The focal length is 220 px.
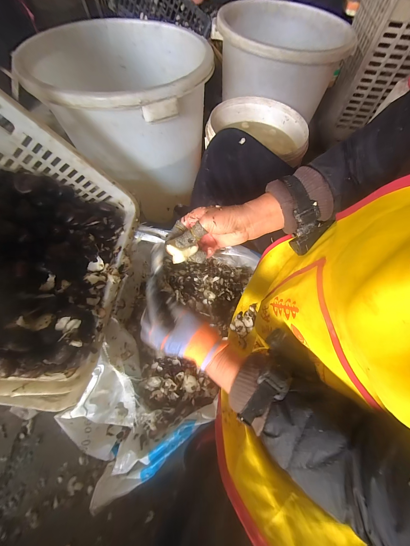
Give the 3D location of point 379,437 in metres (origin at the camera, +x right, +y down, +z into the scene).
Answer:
(0.173, 0.160, 0.207)

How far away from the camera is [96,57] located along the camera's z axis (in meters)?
0.69

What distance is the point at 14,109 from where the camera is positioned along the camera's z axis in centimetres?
37.8

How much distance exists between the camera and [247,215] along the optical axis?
0.32 meters

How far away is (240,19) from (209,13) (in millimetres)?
449

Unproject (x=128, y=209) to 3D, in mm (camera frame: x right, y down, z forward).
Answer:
(-184, -161, 548)

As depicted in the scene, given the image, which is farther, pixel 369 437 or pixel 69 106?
pixel 69 106

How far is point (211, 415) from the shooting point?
48.0 cm

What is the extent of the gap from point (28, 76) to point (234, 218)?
21.51 inches

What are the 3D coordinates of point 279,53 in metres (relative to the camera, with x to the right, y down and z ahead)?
(0.225, -0.648, 0.591)

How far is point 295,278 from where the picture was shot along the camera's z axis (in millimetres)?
325

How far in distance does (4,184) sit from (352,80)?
4.258 ft

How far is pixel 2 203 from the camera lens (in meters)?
0.43

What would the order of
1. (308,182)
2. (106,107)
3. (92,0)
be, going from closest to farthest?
1. (308,182)
2. (106,107)
3. (92,0)

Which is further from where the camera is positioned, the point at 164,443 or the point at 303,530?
the point at 164,443

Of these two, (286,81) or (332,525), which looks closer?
(332,525)

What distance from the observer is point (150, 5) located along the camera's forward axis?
1.01 m

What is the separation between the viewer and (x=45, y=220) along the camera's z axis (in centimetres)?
47.8

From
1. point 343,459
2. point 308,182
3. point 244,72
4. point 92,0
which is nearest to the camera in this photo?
point 343,459

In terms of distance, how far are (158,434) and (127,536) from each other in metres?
0.26

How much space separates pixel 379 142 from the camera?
0.23 meters

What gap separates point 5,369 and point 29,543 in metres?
0.54

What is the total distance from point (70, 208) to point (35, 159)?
11.0cm
